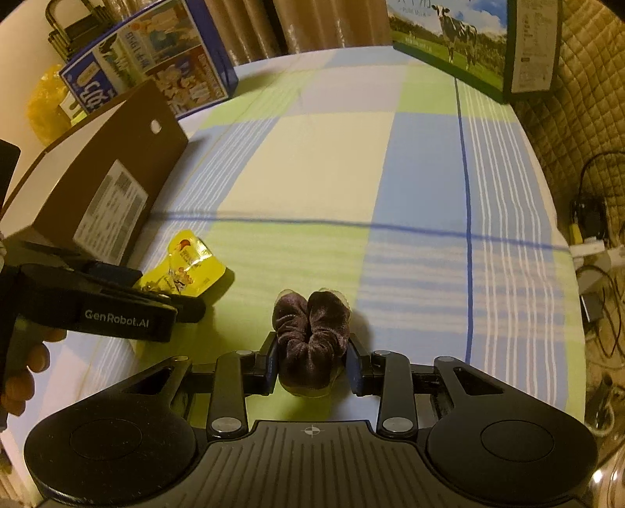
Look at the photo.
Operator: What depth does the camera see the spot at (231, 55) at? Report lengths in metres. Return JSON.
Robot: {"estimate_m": 1.291}
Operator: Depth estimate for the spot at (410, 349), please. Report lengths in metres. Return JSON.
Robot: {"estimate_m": 0.162}
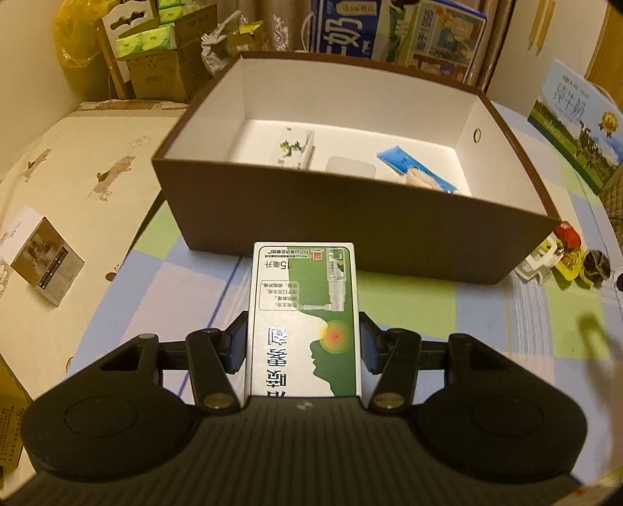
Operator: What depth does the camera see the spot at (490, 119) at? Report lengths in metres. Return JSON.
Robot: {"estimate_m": 0.292}
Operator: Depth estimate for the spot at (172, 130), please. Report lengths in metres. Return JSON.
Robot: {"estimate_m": 0.209}
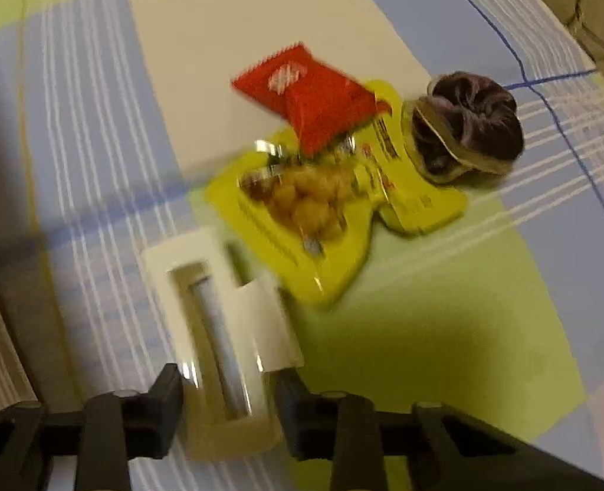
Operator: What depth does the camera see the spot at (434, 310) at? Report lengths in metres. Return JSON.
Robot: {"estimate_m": 0.189}
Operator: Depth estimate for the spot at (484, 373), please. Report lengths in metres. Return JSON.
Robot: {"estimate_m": 0.181}
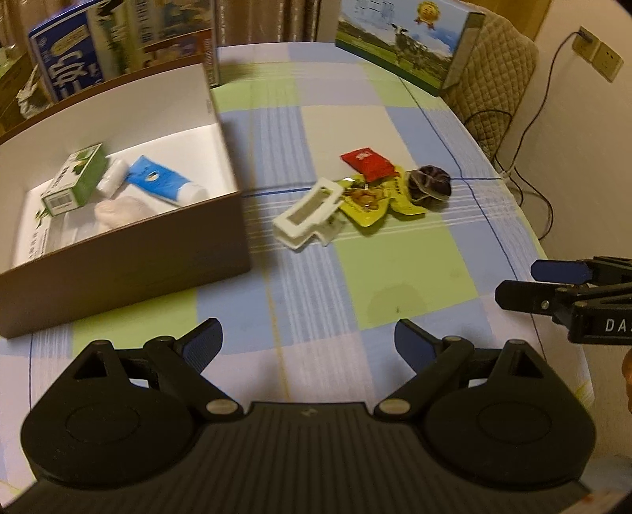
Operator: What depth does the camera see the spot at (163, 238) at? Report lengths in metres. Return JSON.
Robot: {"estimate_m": 0.188}
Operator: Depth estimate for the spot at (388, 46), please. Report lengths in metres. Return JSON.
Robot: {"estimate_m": 0.482}
